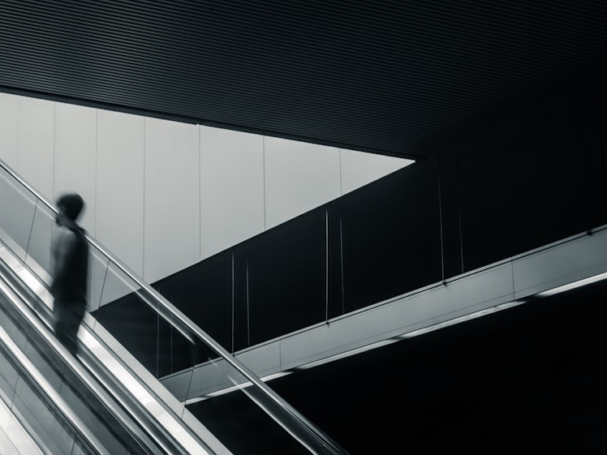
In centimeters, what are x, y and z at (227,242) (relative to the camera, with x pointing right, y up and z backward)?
(-111, -21, -1366)

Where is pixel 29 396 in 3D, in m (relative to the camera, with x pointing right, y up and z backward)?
(-2.42, -1.49, -8.19)

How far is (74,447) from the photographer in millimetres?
7558

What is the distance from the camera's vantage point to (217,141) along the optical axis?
45.6ft

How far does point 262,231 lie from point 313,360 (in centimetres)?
193

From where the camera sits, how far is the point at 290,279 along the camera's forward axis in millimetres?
16111

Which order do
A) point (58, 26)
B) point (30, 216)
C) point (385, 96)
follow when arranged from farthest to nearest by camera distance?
point (30, 216)
point (385, 96)
point (58, 26)

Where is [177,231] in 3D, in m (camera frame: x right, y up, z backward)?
(-2.01, -0.06, -14.84)

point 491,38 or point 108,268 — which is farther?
point 108,268

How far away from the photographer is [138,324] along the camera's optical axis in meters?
8.98

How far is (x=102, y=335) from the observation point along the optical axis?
9056mm

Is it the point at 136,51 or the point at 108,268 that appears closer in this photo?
the point at 136,51

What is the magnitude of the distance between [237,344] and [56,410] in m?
9.79

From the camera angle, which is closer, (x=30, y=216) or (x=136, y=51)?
(x=136, y=51)

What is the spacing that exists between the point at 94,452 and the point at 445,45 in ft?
14.2

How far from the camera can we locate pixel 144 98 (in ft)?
28.5

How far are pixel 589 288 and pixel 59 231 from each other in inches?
216

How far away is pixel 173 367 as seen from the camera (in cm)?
866

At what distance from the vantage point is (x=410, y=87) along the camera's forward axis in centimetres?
856

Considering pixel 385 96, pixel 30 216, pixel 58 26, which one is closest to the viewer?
pixel 58 26

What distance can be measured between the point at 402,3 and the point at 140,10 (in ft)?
6.30

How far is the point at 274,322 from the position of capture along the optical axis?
1796 centimetres

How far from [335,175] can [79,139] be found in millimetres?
7127
